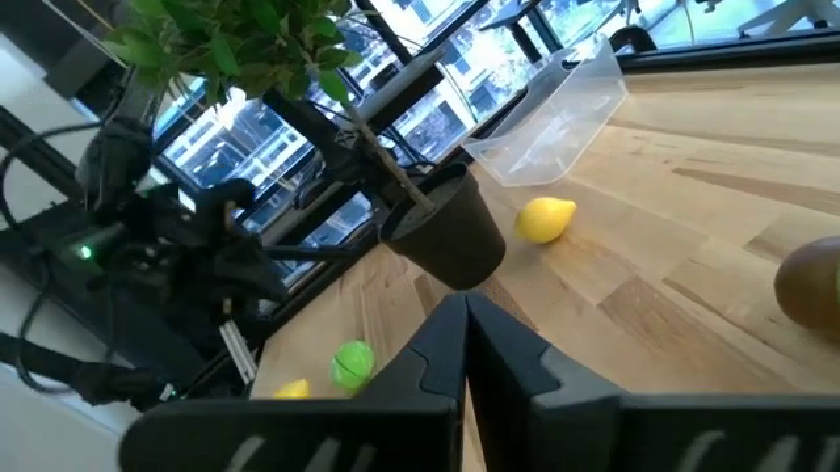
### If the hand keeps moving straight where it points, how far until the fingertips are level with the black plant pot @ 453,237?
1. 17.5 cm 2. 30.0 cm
2. 30.0 cm

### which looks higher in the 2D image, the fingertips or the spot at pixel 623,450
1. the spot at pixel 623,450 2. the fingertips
2. the fingertips

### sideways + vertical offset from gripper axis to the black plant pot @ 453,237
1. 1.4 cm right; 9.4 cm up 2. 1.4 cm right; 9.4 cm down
2. 1.4 cm right; 9.4 cm down

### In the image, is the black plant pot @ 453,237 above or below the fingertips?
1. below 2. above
2. above

